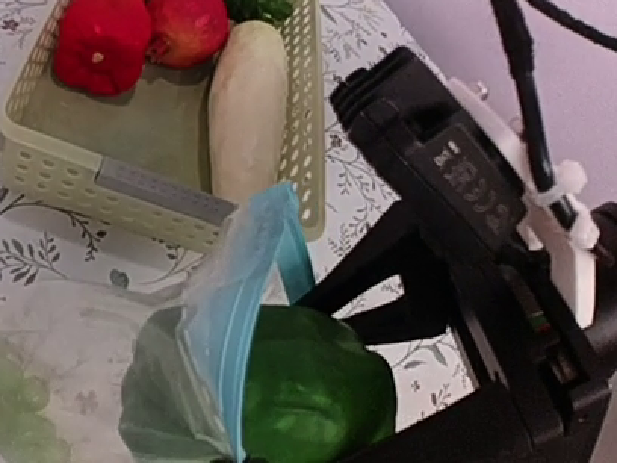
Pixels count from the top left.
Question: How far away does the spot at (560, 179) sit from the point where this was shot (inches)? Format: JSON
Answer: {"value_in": 4.4}

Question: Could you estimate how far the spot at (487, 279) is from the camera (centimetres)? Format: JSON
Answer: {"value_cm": 15.7}

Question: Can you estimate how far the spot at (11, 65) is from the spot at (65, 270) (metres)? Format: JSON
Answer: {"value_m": 0.168}

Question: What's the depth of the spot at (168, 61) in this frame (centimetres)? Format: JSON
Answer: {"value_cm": 38.4}

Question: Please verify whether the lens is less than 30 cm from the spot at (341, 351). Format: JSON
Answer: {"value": true}

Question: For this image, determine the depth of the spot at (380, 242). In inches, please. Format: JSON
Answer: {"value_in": 7.6}

